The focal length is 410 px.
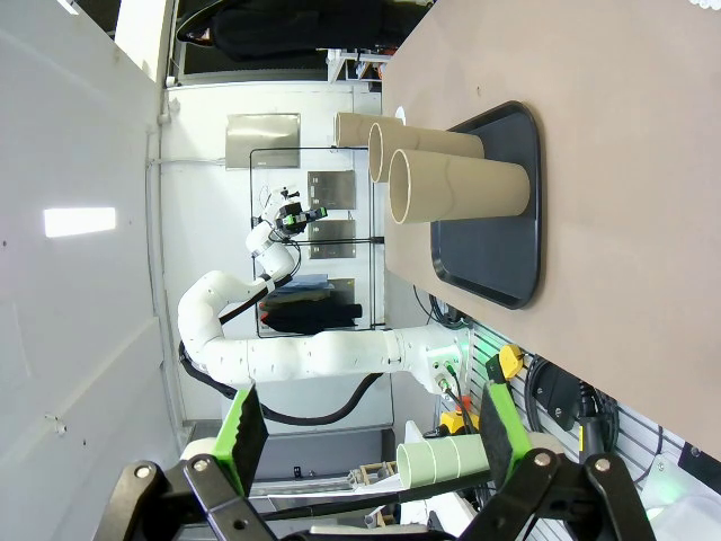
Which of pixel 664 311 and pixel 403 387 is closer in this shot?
pixel 664 311

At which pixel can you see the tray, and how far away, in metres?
[507,258], 0.521 metres

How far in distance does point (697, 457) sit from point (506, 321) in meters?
0.32

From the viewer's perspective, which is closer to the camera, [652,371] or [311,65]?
[652,371]

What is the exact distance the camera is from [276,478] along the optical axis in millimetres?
4723

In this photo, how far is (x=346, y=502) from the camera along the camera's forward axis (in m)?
0.61

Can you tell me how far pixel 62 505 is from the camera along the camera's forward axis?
1.67m

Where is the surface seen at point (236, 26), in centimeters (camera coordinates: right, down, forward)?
(-74.9, -145.4, 194.3)

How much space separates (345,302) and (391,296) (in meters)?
0.49

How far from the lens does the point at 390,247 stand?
1.12 m

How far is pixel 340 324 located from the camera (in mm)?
4177

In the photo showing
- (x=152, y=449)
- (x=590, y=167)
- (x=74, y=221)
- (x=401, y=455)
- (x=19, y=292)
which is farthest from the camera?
(x=152, y=449)

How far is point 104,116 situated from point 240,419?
3441 mm

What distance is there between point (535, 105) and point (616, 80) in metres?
0.14

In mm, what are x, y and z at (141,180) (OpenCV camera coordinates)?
(-2206, -976, 3503)

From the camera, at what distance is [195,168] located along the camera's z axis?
13.028 feet

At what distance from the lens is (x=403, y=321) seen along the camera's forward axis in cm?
376.2

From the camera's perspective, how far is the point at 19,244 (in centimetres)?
161.7
